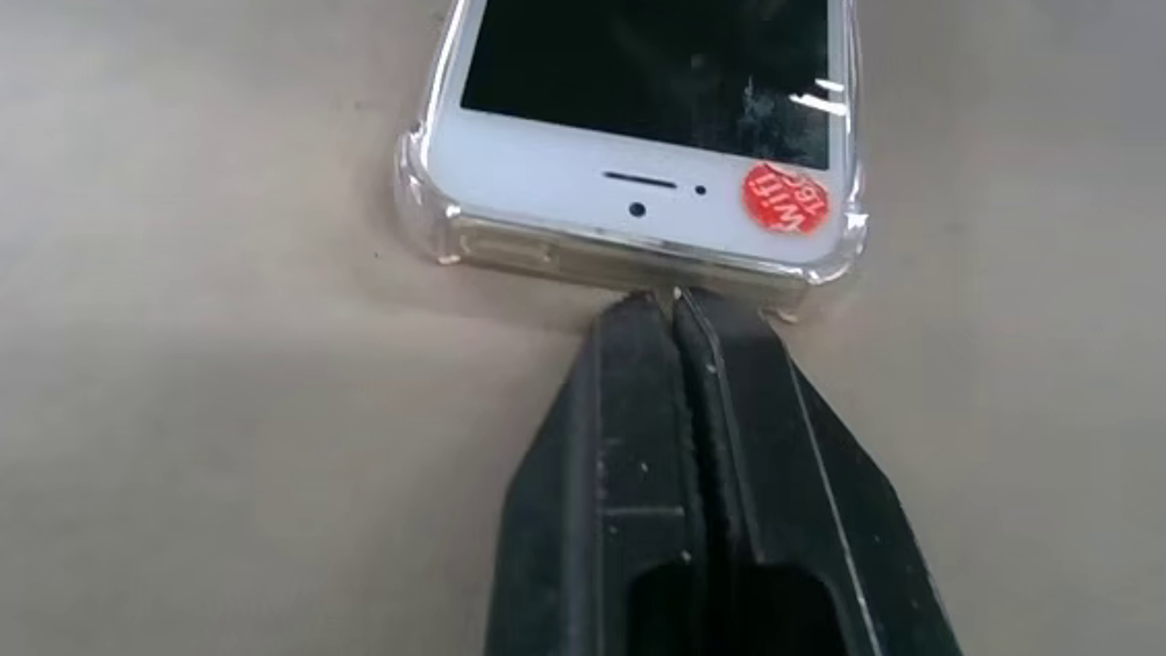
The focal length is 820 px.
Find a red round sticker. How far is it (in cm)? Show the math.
Position in the image: (787, 199)
Edge pixels: (740, 186), (826, 217)
Size in pixels = sqrt((826 - 740)**2 + (217 - 186)**2) = 91 px
Physical size ~ 1.2 cm
Depth = focal length * physical size / size in pixels = 820 * 1.2 / 91 = 10.8 cm
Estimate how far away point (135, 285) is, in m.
0.099
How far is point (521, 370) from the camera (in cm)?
10.1
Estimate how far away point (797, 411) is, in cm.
6.8
